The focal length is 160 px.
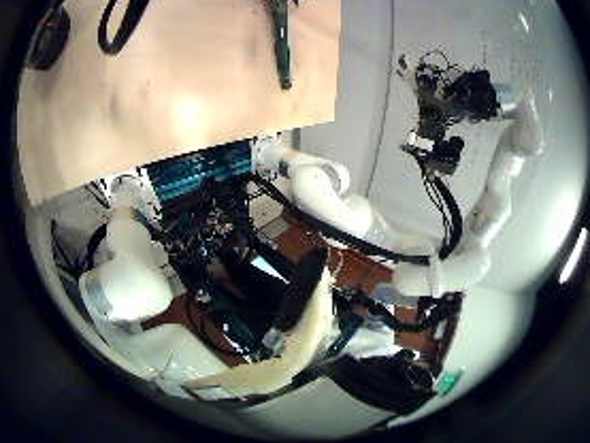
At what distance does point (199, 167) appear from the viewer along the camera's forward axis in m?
0.415

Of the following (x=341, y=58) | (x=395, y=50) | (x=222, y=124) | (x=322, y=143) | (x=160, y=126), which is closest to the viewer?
(x=160, y=126)

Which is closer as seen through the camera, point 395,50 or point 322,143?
point 395,50

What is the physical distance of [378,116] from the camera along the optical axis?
84.0cm

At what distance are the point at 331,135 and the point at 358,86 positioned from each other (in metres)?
0.461

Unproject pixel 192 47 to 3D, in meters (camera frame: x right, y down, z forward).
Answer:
(-0.237, -0.326, 0.165)

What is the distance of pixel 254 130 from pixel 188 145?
0.196 metres

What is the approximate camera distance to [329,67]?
44.3 centimetres

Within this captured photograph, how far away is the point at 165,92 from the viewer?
202 millimetres

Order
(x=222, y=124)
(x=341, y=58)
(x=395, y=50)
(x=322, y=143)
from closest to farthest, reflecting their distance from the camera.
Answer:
1. (x=222, y=124)
2. (x=395, y=50)
3. (x=341, y=58)
4. (x=322, y=143)

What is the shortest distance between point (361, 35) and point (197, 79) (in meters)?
1.163

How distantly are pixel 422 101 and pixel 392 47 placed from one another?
3.107ft

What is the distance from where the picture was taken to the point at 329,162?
1.304ft

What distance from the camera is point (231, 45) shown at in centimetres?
20.7

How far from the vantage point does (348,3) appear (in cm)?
35.5

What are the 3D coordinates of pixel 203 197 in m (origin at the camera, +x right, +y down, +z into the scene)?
(-0.264, -0.051, 0.439)

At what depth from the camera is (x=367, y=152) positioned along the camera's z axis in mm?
1054

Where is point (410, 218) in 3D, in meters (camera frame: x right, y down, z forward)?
(0.872, 0.051, 1.122)

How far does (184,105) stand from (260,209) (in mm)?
1463

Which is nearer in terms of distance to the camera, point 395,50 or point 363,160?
point 395,50

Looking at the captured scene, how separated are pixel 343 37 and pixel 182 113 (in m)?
1.242

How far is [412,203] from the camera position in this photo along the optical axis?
1.046m

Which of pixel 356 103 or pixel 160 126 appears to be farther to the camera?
pixel 356 103
